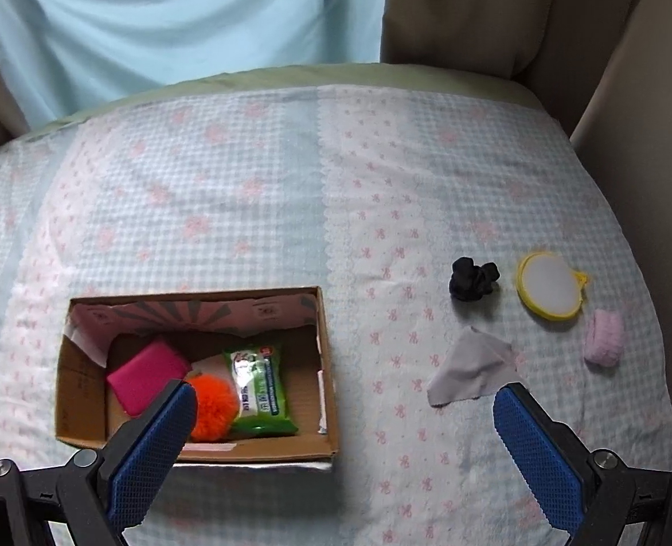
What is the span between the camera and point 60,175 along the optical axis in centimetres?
58.6

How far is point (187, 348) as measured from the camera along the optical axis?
41.7cm

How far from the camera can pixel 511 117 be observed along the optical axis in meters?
0.627

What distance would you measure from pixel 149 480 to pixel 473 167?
61.0 centimetres

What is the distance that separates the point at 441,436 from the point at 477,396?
0.225 ft

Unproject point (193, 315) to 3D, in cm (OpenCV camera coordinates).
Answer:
(-16.6, 4.8, 38.6)

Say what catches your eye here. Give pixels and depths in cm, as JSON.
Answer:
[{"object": "green wipes pack", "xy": [261, 392], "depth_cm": 36.1}, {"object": "magenta pouch", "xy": [147, 377], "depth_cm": 35.8}, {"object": "orange pompom", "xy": [215, 406], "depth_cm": 33.3}, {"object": "cardboard box", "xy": [330, 392], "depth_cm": 30.9}]

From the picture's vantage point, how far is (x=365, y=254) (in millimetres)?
488

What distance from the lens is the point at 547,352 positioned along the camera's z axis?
0.410 m

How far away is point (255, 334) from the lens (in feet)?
1.391

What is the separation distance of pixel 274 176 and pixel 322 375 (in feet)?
1.152

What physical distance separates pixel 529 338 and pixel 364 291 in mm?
236

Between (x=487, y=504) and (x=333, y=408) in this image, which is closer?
(x=333, y=408)

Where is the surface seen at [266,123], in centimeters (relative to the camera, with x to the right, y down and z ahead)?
(-13.0, -28.1, 61.2)

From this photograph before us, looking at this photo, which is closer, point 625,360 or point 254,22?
point 625,360

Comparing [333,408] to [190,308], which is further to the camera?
[190,308]

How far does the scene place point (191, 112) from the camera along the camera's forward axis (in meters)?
0.634

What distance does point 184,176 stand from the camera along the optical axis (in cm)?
56.0
